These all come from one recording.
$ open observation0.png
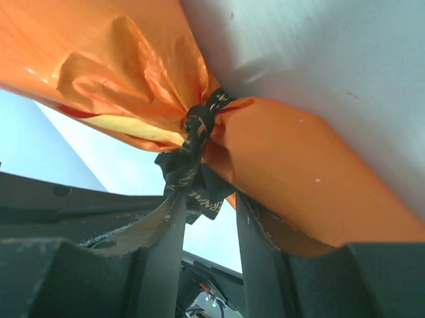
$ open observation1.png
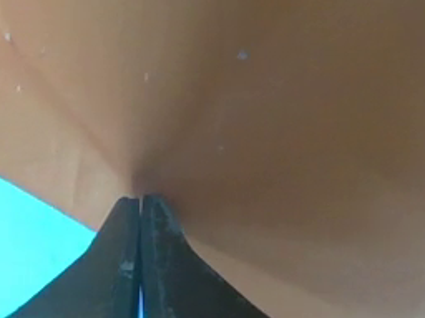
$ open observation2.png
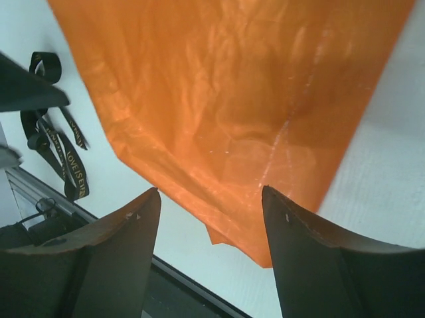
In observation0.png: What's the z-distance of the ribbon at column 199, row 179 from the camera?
0.151 metres

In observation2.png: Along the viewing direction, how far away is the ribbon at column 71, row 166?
0.456 metres

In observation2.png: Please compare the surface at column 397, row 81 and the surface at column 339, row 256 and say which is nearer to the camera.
the surface at column 339, row 256

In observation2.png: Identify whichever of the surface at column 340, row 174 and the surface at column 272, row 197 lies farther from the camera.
the surface at column 340, row 174

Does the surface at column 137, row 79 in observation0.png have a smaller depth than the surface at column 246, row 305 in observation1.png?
nope

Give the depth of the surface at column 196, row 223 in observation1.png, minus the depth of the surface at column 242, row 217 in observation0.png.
0.032 metres

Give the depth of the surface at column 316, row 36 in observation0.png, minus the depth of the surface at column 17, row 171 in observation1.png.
-0.067 metres

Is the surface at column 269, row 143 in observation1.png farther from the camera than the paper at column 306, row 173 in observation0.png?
yep

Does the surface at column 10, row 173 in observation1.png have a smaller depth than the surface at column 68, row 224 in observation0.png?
nope

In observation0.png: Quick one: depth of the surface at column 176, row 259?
0.112 metres

